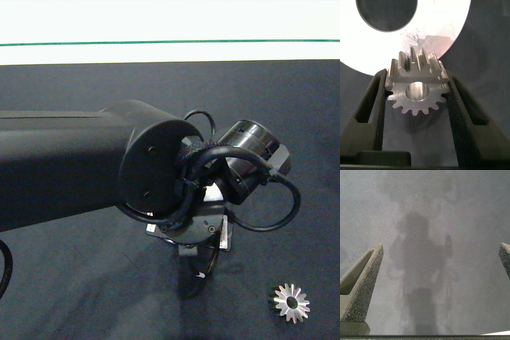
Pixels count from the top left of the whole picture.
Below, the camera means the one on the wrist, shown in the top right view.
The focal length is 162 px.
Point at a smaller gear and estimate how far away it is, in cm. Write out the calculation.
Location: (416, 88)
Opposite edges: (387, 76), (449, 88)
Apparent size = sqrt((449 - 387)^2 + (88 - 76)^2) = 63 px
Actual size: about 4.0 cm
Depth = focal length * actual size / apparent size = 162 * 4.0 / 63 = 10.3 cm
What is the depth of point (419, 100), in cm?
11.0
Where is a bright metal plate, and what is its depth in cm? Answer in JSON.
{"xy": [341, 35], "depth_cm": 14.8}
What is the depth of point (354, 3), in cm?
13.6
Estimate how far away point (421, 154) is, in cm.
22.9
